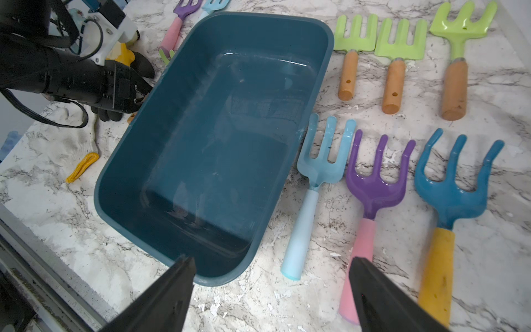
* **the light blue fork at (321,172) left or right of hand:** right
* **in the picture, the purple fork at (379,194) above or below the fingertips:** above
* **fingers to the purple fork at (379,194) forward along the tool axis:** 13.2 centimeters
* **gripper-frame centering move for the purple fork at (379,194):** right by 13.9 centimeters / down by 4.7 centimeters
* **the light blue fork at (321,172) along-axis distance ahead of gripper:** 16.5 centimeters
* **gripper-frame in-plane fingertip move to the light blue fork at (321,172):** right by 7.4 centimeters / down by 3.6 centimeters
